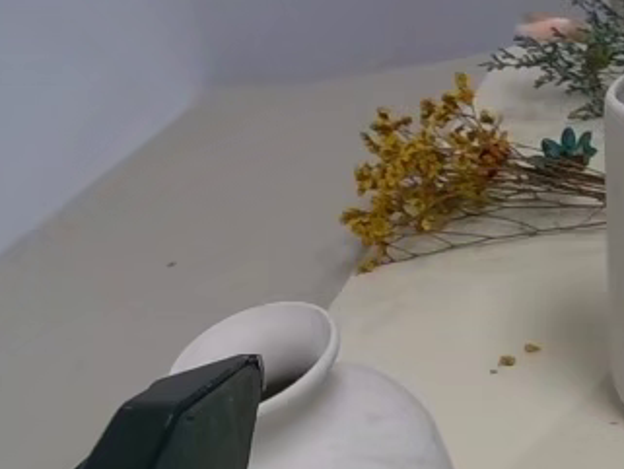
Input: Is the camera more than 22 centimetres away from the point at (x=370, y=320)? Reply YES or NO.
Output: YES
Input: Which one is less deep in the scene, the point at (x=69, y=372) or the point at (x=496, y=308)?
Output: The point at (x=496, y=308)
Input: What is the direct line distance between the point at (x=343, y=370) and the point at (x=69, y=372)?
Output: 34.6 centimetres
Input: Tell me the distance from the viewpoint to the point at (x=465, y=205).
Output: 49.5 centimetres
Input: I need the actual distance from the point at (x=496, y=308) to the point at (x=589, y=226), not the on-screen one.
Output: 9.0 centimetres
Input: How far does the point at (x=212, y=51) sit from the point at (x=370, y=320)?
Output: 64.0 centimetres
